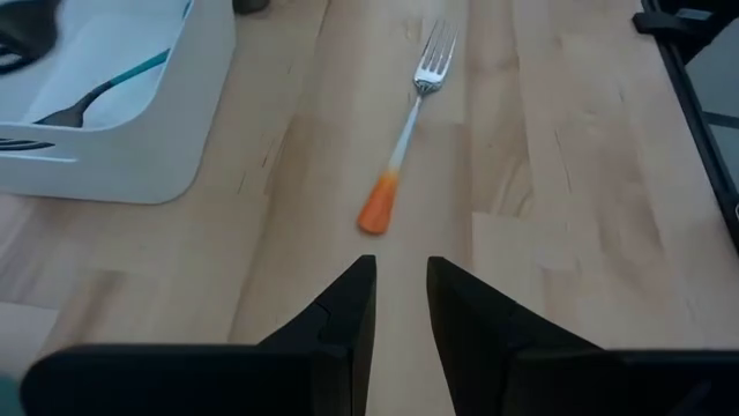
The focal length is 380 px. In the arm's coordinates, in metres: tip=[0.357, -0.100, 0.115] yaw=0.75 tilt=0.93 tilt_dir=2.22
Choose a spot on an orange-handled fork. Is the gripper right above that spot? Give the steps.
Orange-handled fork: at (403, 146)
Going straight down, the gripper lands at: (364, 361)
Gap right in the picture ≈ 0.026 m
Gap up in the picture ≈ 0.150 m
Picture right, in the arm's axes = (cos(yaw), sin(yaw)) = (cos(0.75), sin(0.75)) = (0.732, 0.682)
Picture up, in the arm's axes = (-sin(yaw), cos(yaw)) = (-0.682, 0.732)
Move = gap right * picture right + gap up * picture up = 0.026 * (0.732, 0.682) + 0.150 * (-0.682, 0.732) = (-0.083, 0.128) m
New position = tip + move = (0.357, -0.100) + (-0.083, 0.128) = (0.274, 0.028) m
Length of the move = sqrt((-0.083)^2 + 0.128^2) = 0.153 m
Lined up (within 0.02 m)? 0.153 >= 0.02, so no
